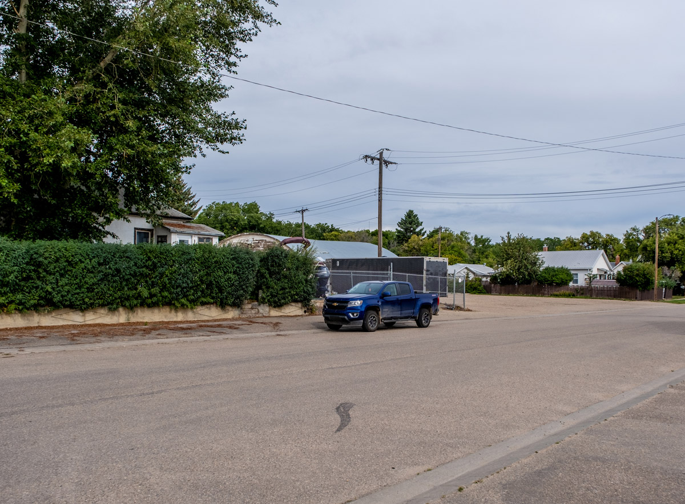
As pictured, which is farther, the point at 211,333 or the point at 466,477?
the point at 211,333

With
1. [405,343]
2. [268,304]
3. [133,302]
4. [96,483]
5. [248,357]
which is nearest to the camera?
[96,483]

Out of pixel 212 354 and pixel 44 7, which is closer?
pixel 212 354

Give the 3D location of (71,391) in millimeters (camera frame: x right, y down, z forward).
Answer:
(-3962, 2042, 7758)

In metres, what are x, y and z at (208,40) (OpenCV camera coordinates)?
(-4.72, -7.46, 18.70)

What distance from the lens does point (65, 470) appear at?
15.3 feet

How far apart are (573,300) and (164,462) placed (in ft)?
169

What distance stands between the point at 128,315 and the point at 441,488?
1540cm

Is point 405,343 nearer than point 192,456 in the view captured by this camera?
No

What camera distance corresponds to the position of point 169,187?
20656 millimetres

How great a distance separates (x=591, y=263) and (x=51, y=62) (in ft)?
235

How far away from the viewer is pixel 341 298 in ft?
57.3

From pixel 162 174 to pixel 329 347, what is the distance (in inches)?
378

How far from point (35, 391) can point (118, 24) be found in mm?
15716

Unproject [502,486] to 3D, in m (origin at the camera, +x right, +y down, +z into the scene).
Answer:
(1.39, 2.03, 4.61)

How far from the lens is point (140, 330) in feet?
52.5

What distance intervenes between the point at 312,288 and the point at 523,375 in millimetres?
13730

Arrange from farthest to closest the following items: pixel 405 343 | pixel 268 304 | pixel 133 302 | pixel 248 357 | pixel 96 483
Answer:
pixel 268 304
pixel 133 302
pixel 405 343
pixel 248 357
pixel 96 483

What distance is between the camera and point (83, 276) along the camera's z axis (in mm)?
16328

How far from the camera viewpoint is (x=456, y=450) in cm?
554

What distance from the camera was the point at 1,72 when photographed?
1753 cm

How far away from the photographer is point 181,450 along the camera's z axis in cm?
527

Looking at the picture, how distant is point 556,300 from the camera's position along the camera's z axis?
48.6 meters
